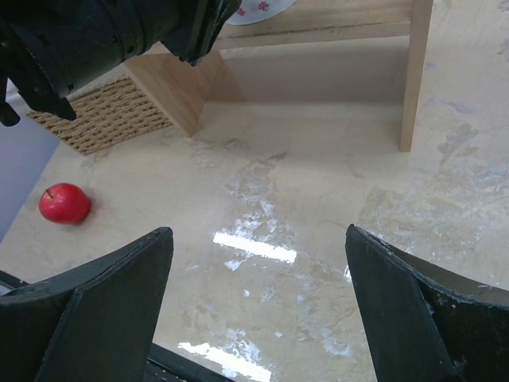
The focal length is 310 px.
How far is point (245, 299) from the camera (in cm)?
43.8
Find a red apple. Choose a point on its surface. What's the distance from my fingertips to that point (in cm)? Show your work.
Where the fingertips would meet: at (257, 233), depth ≈ 14.9 cm
Red apple: at (64, 204), depth ≈ 55.9 cm
Forward = object depth − fingertip depth = 55.9 − 14.9 = 41.0 cm
Right of the fingertips ≈ -35.2 cm
Down from the fingertips ≈ -0.2 cm
Total distance = √(forward² + right² + down²) = √(41.0² + (-35.2)² + (-0.2)²) = 54.0 cm
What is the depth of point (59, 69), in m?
0.166
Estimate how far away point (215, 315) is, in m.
0.443
